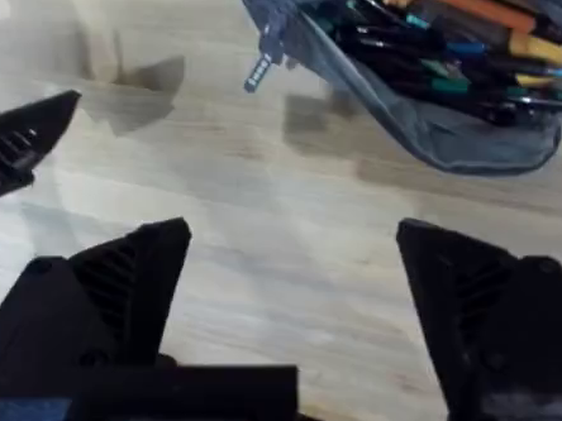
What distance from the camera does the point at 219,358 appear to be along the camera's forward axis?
0.498 metres

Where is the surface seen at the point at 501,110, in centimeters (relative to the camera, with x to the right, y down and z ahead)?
(14.4, -6.5, 29.6)

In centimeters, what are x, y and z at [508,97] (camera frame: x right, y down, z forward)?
(14.5, -7.2, 29.0)

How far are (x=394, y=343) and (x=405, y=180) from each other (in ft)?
0.528

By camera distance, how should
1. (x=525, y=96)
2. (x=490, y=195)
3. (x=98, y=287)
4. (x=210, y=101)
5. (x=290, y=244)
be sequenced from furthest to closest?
1. (x=290, y=244)
2. (x=210, y=101)
3. (x=490, y=195)
4. (x=525, y=96)
5. (x=98, y=287)

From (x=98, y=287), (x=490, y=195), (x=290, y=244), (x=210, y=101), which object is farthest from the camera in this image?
(x=290, y=244)

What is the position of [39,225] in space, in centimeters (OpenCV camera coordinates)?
(-25.2, 1.6, 49.1)

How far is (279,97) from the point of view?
0.368 meters

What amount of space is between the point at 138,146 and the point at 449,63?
272 mm

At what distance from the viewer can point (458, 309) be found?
0.131 metres

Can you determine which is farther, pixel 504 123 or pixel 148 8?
pixel 148 8

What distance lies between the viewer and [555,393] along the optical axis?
3.95 inches

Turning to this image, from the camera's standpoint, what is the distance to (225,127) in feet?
1.280

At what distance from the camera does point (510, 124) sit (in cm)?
29.7

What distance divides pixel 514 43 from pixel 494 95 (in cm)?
3.3

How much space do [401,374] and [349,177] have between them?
0.203 meters

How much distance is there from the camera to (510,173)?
271mm

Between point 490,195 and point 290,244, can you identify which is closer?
point 490,195

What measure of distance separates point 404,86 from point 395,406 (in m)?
0.317

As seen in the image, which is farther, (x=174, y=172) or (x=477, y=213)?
(x=174, y=172)

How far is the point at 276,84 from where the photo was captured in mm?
364

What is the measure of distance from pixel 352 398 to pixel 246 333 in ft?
0.413

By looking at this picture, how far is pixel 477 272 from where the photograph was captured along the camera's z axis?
14.3 cm
